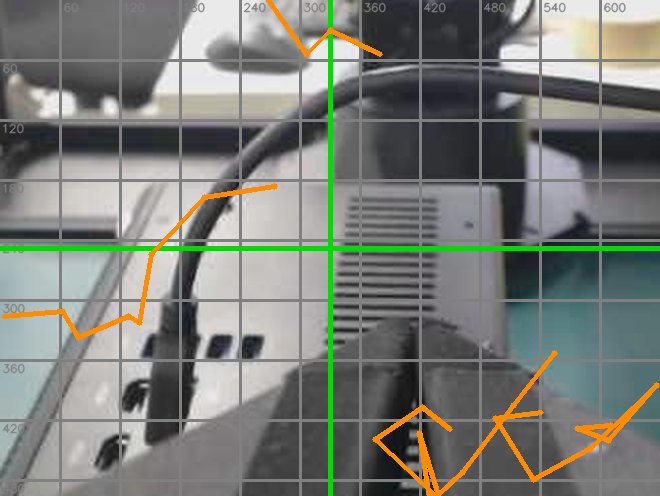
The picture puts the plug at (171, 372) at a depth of 11in.
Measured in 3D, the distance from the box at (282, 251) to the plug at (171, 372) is 4in.
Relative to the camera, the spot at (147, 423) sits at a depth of 12in.
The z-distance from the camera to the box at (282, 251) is 16in.
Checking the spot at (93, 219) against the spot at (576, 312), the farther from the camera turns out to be the spot at (93, 219).
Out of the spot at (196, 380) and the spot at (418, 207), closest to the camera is the spot at (196, 380).
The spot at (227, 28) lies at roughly 45in from the camera.
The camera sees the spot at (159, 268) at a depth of 15in.
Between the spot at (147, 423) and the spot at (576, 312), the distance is 18in.
